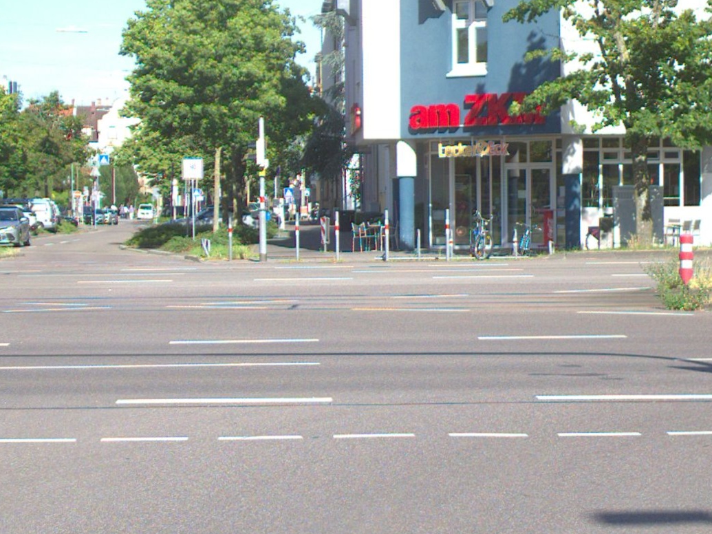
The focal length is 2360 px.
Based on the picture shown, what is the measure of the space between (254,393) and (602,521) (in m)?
6.61

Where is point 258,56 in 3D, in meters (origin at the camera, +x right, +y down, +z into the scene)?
(-3.15, -6.73, 75.72)

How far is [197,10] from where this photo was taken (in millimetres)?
76442

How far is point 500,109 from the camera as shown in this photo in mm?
61156

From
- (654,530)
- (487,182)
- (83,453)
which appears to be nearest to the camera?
(654,530)

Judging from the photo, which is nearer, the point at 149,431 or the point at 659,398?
the point at 149,431

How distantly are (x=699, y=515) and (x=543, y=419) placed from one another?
171 inches

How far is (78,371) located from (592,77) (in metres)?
34.4

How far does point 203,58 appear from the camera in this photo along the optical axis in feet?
248

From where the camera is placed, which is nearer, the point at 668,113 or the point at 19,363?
the point at 19,363

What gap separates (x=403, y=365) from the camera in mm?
20114

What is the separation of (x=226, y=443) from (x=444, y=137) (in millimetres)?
50039

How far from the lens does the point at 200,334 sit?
24324 millimetres

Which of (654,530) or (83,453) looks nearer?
(654,530)

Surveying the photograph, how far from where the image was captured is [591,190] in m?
61.1

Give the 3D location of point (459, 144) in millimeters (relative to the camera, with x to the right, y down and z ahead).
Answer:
(2746, -3229, 62384)

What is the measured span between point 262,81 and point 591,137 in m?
19.9

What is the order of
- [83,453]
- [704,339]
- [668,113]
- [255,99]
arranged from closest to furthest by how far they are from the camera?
[83,453]
[704,339]
[668,113]
[255,99]

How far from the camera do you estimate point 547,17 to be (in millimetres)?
52886

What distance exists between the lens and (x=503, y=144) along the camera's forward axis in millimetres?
61437

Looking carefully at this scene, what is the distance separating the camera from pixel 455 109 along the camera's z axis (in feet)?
204

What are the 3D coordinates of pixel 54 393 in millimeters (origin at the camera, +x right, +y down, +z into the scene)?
(-2306, 957, 18037)

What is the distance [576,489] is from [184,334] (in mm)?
12004
